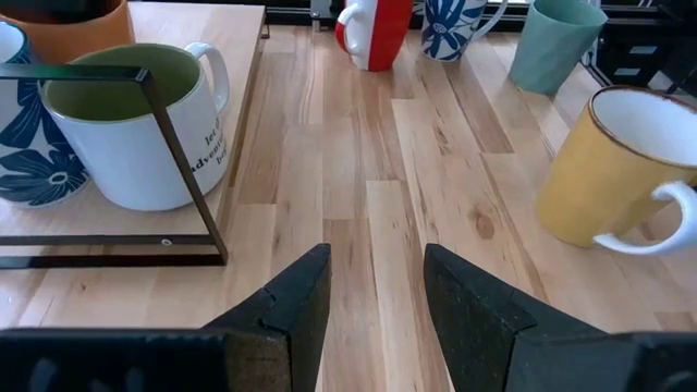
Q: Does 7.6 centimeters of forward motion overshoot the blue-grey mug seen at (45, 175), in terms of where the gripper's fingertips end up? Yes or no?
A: No
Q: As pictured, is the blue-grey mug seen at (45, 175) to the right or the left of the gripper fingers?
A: Left
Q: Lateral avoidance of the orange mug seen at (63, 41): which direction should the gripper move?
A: Right
